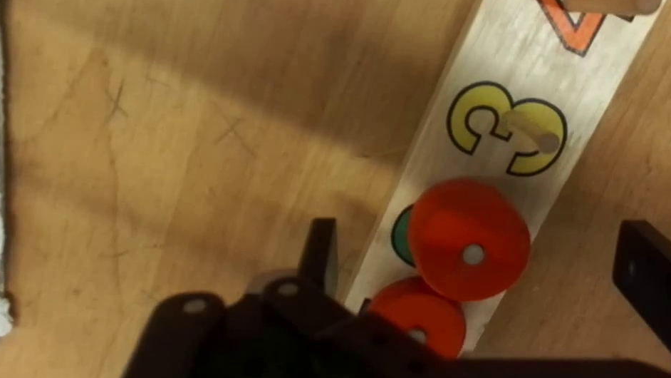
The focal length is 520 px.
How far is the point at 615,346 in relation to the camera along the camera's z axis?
209 millimetres

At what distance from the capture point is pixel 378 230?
18.6cm

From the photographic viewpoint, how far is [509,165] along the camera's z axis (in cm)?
17.2

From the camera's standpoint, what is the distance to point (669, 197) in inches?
7.34

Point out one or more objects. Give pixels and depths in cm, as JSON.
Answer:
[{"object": "wooden rack", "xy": [527, 68], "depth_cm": 16.2}]

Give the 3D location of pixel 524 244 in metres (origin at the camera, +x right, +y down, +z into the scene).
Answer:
(0.059, 0.017, 0.159)

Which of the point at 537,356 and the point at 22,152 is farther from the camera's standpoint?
the point at 537,356

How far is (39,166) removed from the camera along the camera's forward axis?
0.191 metres

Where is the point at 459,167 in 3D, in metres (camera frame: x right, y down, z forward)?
(0.042, -0.007, 0.174)

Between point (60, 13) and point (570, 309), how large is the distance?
8.32 inches

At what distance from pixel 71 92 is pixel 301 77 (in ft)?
0.252

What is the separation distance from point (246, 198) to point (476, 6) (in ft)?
0.338

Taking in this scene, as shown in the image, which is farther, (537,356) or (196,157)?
(537,356)

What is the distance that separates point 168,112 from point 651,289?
158mm

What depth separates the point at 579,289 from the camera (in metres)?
0.201

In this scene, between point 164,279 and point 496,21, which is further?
point 164,279

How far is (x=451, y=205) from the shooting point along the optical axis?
0.530 feet

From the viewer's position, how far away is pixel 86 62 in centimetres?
17.8
